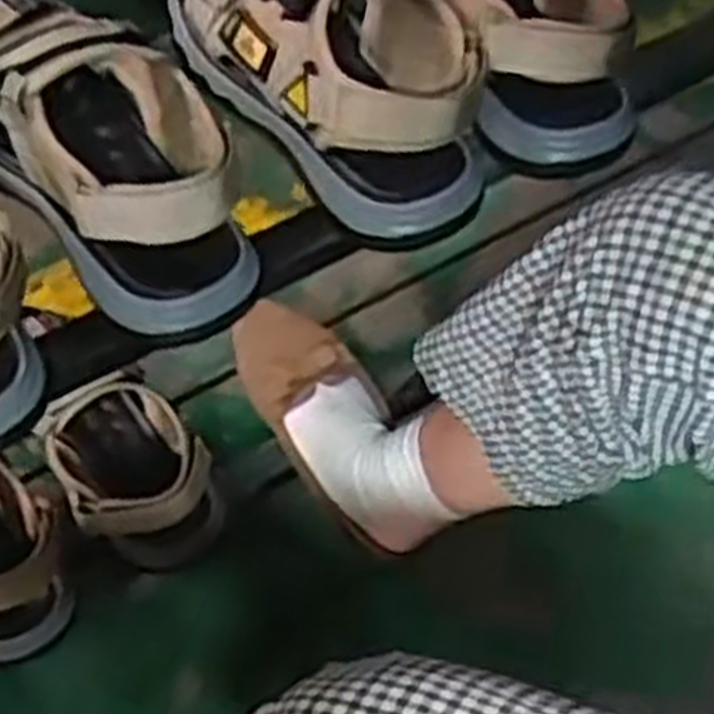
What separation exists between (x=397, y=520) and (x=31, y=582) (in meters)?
0.266

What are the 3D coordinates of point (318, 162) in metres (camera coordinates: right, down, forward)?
(-0.023, -0.112, 0.676)

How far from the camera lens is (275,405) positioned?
904 mm

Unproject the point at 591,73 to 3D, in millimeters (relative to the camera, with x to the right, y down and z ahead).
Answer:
(132, -160, 671)

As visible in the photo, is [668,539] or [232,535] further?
[668,539]

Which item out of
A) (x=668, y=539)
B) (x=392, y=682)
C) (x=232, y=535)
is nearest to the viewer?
(x=392, y=682)

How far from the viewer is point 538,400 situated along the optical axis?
0.616 meters

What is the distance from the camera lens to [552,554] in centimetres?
103.9

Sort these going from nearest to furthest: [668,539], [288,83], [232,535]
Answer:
1. [288,83]
2. [232,535]
3. [668,539]

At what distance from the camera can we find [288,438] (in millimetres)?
908

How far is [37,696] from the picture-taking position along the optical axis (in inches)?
33.65

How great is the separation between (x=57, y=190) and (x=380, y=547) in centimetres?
42.3

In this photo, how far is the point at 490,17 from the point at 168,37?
21.6cm

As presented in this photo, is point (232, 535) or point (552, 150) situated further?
point (232, 535)

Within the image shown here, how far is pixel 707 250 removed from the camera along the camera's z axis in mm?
502

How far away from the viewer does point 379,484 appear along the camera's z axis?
2.762 ft

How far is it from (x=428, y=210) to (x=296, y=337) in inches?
11.69

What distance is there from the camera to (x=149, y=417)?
2.908 ft

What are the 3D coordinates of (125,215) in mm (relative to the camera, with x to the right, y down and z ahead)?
(-115, -69, 570)

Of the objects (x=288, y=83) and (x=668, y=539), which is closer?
(x=288, y=83)

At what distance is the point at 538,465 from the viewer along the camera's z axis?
2.143 feet

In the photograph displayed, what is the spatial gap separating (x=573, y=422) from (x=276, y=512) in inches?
14.68

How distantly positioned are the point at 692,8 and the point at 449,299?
0.681 meters
